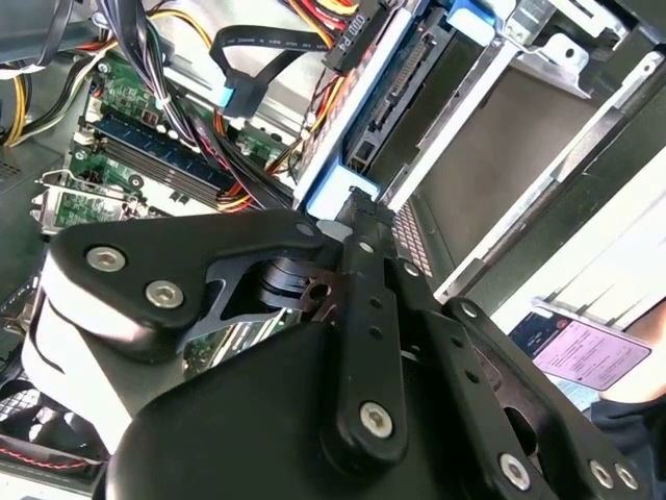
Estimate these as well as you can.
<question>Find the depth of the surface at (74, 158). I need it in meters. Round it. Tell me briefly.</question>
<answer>The surface at (74, 158) is at a depth of 0.32 meters.</answer>
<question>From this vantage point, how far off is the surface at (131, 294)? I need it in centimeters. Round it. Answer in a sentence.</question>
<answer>In this image, the depth of the surface at (131, 294) is roughly 7 centimeters.</answer>
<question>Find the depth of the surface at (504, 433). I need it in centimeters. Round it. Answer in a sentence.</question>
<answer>Seen from the camera, the surface at (504, 433) lies at a depth of 7 centimeters.</answer>
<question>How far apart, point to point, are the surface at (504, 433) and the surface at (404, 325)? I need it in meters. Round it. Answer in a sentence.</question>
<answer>The surface at (504, 433) and the surface at (404, 325) sit about 0.04 meters from each other.</answer>
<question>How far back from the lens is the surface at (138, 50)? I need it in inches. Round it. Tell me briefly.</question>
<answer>The depth of the surface at (138, 50) is 8 inches.</answer>
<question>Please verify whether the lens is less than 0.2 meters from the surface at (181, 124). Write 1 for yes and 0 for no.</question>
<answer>0</answer>
